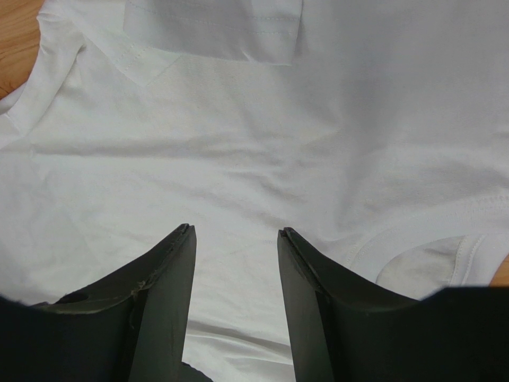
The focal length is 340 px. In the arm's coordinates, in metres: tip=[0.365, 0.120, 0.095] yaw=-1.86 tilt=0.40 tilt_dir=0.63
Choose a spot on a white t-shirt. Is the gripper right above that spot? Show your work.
White t-shirt: pixel (244, 118)
Where the gripper would land: (277, 144)
Gap right in the image ≈ -0.021 m
Gap up in the image ≈ 0.015 m
Image right, in the arm's axes = (cos(yaw), sin(yaw)) = (cos(-1.86), sin(-1.86)) = (-0.285, -0.958)
Image up, in the arm's axes = (-sin(yaw), cos(yaw)) = (0.958, -0.285)
Move = gap right × image right + gap up × image up = -0.021 × (-0.285, -0.958) + 0.015 × (0.958, -0.285) = (0.020, 0.016) m
Target = tip + move = (0.365, 0.120) + (0.020, 0.016) = (0.385, 0.136) m
Distance to move = √(0.020² + 0.016²) = 0.026 m
Lined up (within 0.02 m)? 0.026 ≥ 0.02, so no
